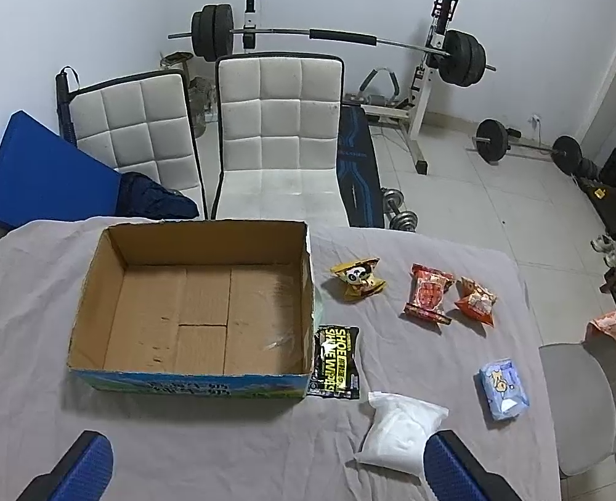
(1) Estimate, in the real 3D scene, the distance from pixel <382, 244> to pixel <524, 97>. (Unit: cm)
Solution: Approximately 236.5 cm
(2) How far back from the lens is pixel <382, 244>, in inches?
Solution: Approximately 28.2 in
